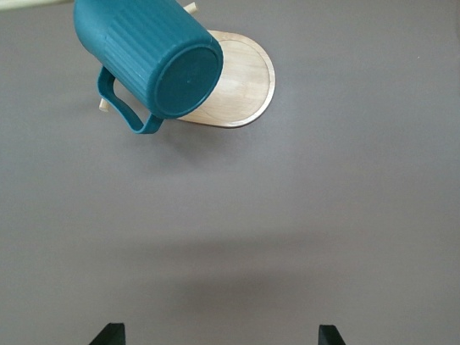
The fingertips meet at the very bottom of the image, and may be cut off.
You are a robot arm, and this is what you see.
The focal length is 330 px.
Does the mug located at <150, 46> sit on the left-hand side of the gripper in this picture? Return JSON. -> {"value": true}
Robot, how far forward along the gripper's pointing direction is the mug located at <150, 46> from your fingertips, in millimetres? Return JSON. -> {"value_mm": 80}
